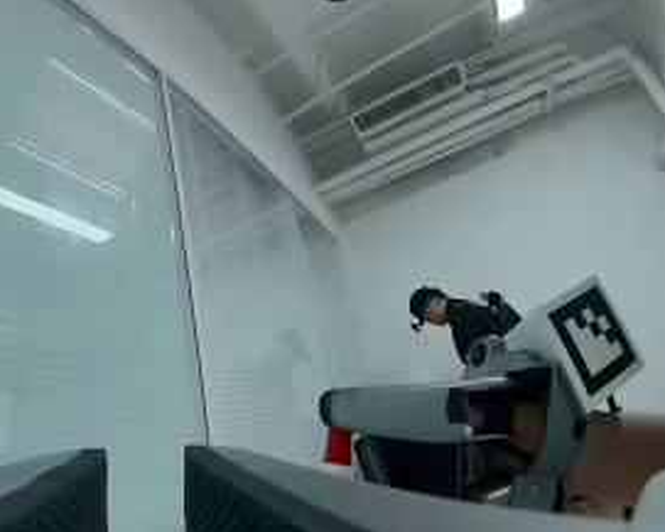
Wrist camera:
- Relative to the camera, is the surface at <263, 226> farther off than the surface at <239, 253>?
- yes
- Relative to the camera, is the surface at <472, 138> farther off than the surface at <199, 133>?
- yes
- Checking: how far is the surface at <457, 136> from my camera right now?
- around 3.07 m
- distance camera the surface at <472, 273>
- around 3.17 m
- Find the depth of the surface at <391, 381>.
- around 2.97 m
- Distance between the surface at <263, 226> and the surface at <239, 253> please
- around 0.38 m
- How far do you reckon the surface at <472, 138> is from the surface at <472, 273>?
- around 1.04 m
